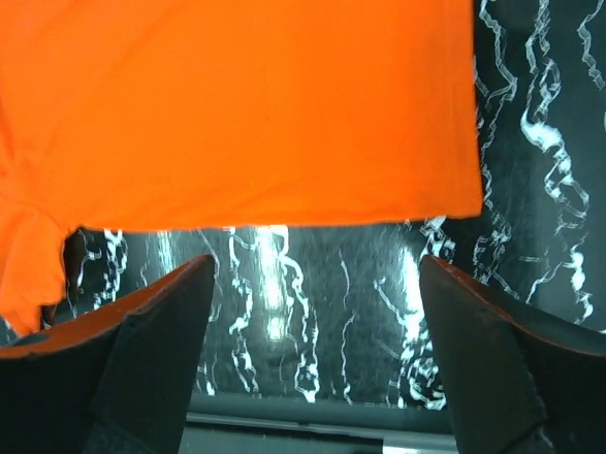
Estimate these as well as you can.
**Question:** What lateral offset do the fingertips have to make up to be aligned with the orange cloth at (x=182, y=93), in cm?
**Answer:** left 11.7 centimetres

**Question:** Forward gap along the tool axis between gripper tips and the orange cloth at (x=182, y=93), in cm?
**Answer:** 22.2 centimetres

